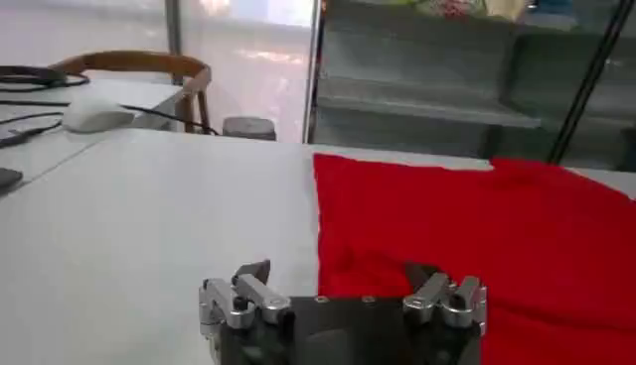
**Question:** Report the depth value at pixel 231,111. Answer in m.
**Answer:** 1.837 metres.

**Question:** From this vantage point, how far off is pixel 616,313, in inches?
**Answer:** 10.6 inches.

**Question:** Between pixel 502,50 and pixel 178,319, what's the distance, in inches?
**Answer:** 69.1 inches.

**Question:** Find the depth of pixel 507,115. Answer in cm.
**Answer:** 129.8 centimetres.

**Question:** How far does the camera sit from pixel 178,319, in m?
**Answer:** 0.229 metres.

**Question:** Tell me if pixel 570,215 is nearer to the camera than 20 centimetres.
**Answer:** No.

